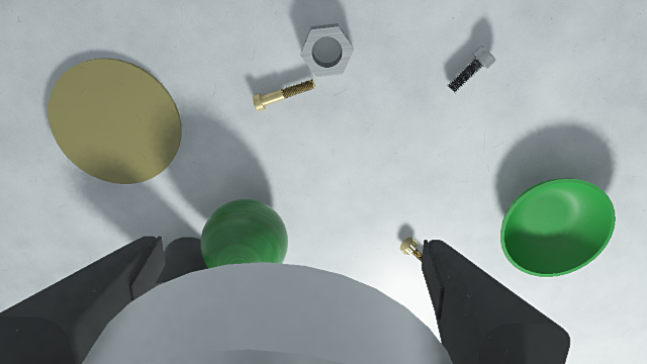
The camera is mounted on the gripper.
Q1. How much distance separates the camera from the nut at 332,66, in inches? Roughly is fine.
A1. 14

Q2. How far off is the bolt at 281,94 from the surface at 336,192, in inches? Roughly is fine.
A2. 4

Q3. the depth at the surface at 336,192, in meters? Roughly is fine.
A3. 0.40

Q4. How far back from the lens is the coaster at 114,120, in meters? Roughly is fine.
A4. 0.37

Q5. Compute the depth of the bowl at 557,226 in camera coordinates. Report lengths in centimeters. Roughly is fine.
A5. 41

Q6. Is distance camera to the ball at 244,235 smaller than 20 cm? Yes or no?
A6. no

